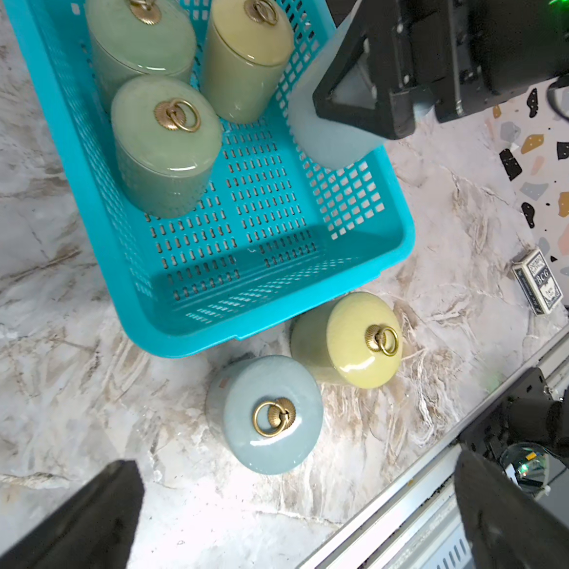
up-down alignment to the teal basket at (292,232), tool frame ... Down 30 millimetres.
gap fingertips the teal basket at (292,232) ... 300 millimetres.
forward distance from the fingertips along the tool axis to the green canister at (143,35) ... 239 millimetres.
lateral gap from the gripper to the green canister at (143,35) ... Left 117 millimetres.
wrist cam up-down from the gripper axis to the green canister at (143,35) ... Up 135 millimetres.
